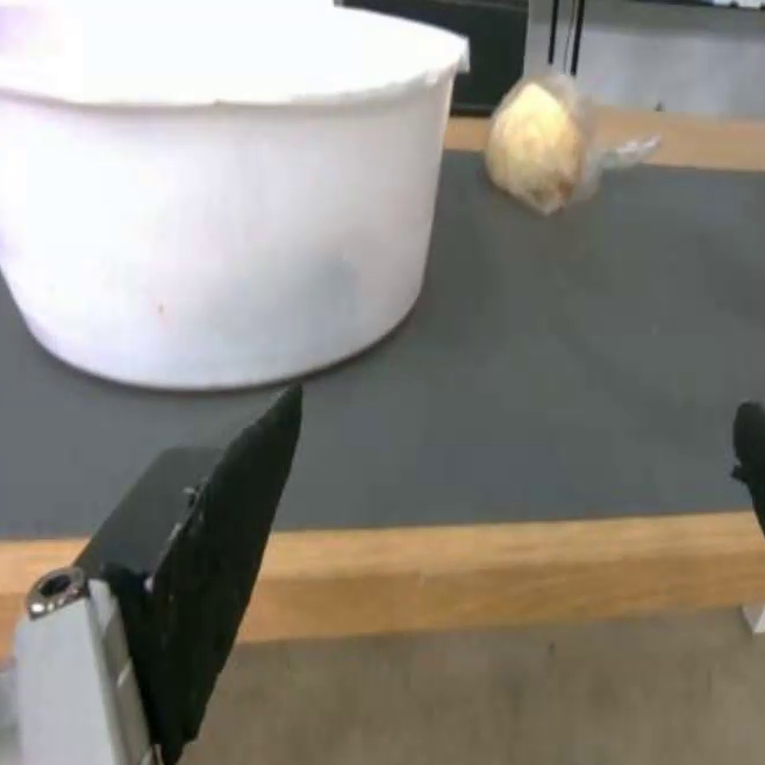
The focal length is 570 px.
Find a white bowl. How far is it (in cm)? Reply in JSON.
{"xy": [199, 184], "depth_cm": 18.2}
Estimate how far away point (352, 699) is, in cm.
102.2
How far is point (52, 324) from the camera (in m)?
0.22
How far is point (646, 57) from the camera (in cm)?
289.5
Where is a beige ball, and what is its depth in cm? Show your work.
Pixel: (537, 143)
Edges: (493, 120), (583, 174)
Size in the image = √((583 − 493)² + (174 − 120)²) = 105 px
Physical size ≈ 7.5 cm
Distance = focal length × physical size / size in the image = 570 × 7.5 / 105 = 40.7 cm
